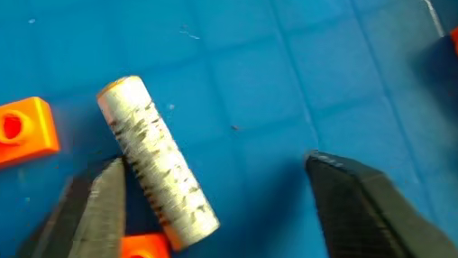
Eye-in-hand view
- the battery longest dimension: 2 inches
